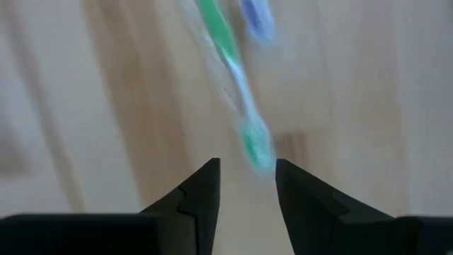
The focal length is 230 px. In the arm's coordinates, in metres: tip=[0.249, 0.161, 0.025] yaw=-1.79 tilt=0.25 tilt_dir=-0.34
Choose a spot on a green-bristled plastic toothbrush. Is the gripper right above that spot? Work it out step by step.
Green-bristled plastic toothbrush: pixel (253, 131)
Going straight down, the gripper lands at: (241, 152)
Error right in the image ~ 0.007 m
Error up in the image ~ 0.013 m
Image right, in the arm's axes = (cos(yaw), sin(yaw)) = (cos(-1.79), sin(-1.79)) = (-0.217, -0.976)
Image up, in the arm's axes = (-sin(yaw), cos(yaw)) = (0.976, -0.217)
Move = error right * image right + error up * image up = 0.007 * (-0.217, -0.976) + 0.013 * (0.976, -0.217) = (0.011, -0.010) m
Goal = tip + move = (0.249, 0.161) + (0.011, -0.010) = (0.260, 0.151) m
Length of the move = sqrt(0.011**2 + (-0.010)**2) = 0.015 m
Lined up (within 0.02 m)? 0.015 < 0.02, so yes
